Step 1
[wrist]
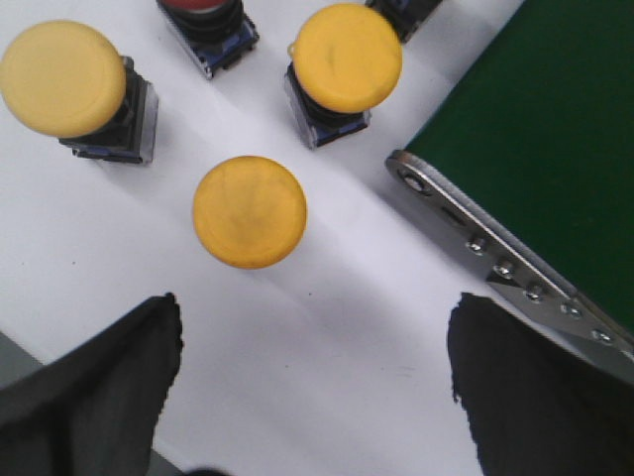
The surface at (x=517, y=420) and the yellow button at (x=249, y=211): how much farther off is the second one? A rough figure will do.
Around 7 centimeters.
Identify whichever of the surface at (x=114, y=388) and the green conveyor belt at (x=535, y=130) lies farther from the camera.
The green conveyor belt at (x=535, y=130).
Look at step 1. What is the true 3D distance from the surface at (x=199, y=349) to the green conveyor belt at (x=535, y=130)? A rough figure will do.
Around 17 centimeters.
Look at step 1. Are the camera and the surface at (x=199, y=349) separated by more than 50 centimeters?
No.
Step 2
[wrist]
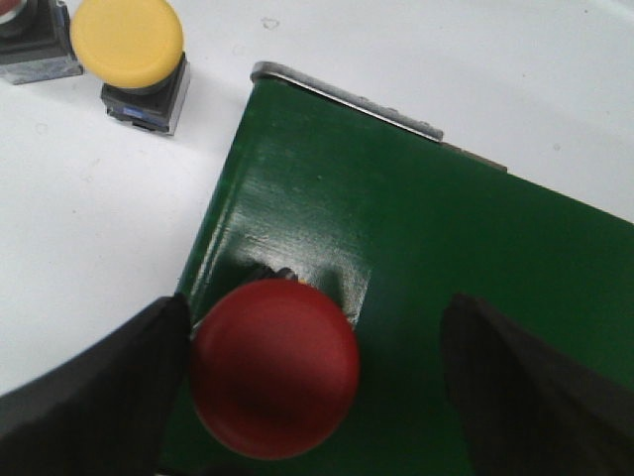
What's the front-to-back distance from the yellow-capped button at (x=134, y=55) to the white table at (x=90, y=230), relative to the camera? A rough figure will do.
Around 6 centimeters.
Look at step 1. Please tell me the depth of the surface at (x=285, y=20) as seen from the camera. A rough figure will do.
Around 24 centimeters.
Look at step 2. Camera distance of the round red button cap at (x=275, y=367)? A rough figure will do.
Around 11 centimeters.
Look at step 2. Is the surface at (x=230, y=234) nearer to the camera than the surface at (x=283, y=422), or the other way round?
The surface at (x=283, y=422).
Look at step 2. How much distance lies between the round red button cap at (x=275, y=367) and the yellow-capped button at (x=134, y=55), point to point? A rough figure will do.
Around 12 centimeters.
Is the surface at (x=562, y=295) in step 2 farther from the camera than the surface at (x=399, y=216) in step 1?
No.
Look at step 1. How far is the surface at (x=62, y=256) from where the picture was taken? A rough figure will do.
Around 22 centimeters.
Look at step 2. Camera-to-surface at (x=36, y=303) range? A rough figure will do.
Around 23 centimeters.
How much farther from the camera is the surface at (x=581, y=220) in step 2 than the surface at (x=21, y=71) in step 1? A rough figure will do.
6 centimeters.
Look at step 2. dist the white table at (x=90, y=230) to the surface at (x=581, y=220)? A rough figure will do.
Around 23 centimeters.
